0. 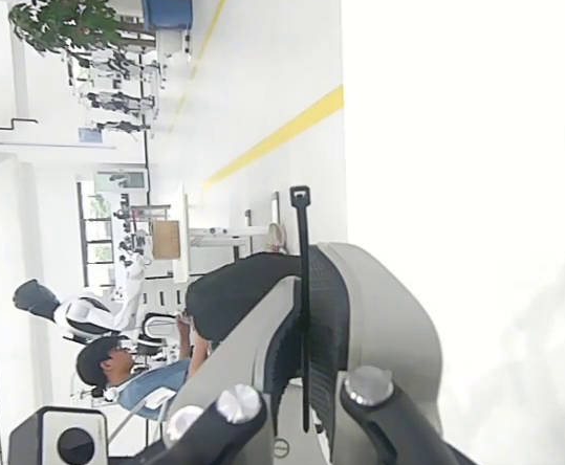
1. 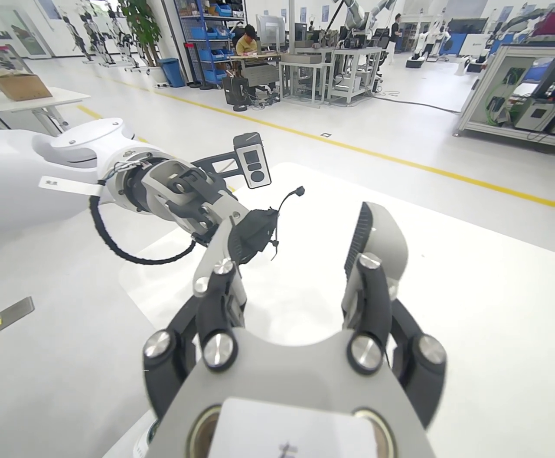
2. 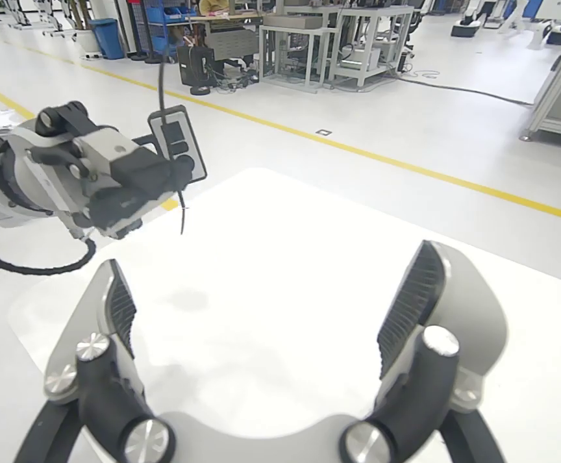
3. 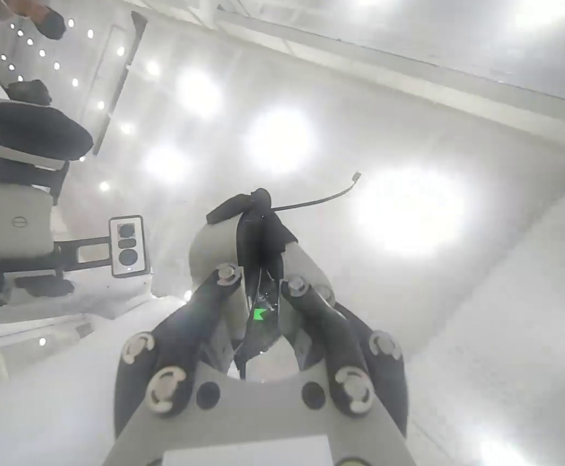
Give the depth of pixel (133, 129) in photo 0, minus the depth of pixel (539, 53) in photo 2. 1.67 metres.
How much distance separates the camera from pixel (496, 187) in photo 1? Roughly 1.75 metres.
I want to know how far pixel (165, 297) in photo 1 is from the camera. Roughly 0.36 metres.
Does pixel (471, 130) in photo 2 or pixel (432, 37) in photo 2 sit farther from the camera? Pixel (432, 37) in photo 2.
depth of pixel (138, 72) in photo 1 Roughly 5.20 metres.
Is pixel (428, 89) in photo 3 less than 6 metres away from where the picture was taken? Yes.
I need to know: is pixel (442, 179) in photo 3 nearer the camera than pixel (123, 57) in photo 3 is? Yes.
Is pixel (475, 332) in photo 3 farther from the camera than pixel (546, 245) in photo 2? Yes.
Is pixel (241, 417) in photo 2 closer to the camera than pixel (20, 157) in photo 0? Yes.
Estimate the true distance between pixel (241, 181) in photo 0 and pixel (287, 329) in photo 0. Roughly 3.67 metres.
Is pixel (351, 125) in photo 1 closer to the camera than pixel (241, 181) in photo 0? Yes.
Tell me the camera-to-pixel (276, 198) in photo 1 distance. Roughly 0.58 metres.
